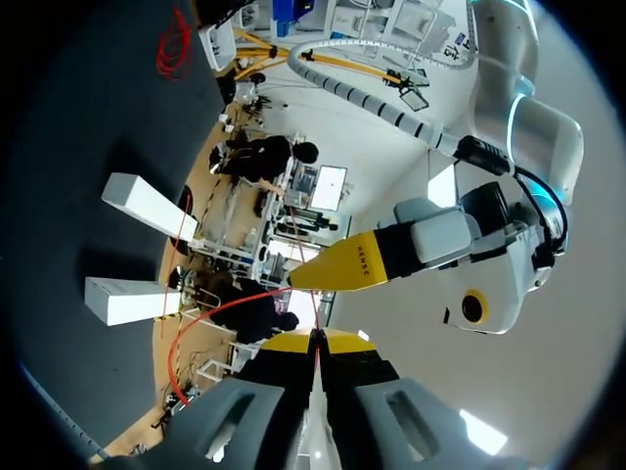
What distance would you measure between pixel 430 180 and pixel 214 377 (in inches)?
165.55

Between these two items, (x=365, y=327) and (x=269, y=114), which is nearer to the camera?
(x=269, y=114)

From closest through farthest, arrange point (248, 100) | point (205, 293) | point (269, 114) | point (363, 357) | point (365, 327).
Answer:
point (363, 357) < point (205, 293) < point (248, 100) < point (269, 114) < point (365, 327)

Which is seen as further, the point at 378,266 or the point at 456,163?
the point at 456,163

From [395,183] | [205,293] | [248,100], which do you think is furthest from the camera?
[395,183]

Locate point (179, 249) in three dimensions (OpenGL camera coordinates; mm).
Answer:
(-690, -47, -857)

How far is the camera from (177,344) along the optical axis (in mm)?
1720

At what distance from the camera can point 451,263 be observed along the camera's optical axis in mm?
144

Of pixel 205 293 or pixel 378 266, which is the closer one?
pixel 378 266

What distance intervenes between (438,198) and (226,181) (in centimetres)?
270.3

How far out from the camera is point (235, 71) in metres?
1.403

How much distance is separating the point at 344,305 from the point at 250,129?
15.646ft

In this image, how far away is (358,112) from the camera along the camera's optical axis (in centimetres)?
233.3

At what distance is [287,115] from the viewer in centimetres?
264.5

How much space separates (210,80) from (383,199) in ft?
14.537

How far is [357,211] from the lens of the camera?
19.407 ft

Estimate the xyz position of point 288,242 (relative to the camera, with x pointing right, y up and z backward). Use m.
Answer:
(-0.905, -0.078, -6.125)

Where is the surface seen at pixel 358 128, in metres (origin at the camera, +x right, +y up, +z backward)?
(0.586, 1.620, -2.668)

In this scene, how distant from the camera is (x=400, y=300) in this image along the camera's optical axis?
2676mm

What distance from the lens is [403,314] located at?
2474mm

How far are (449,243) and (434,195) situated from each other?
275.1 cm

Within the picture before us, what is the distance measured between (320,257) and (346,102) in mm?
2760

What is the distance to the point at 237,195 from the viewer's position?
8.300 feet
